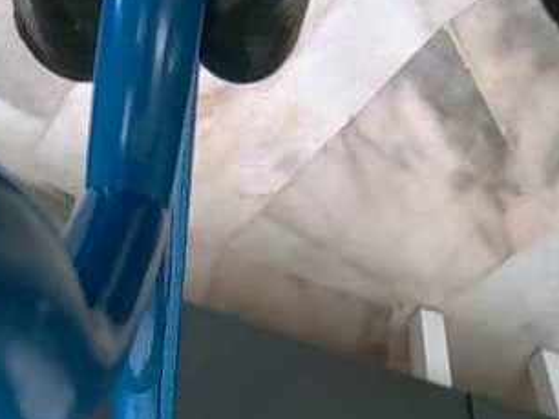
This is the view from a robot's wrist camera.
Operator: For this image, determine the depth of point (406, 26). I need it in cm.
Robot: 86.2 centimeters
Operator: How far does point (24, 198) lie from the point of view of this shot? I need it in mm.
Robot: 62 millimeters
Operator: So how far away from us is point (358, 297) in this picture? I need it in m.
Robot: 1.140 meters
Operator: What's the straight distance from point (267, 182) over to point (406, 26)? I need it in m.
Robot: 0.291 meters
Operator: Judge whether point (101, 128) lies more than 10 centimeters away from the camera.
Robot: No
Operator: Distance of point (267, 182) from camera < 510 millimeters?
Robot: No
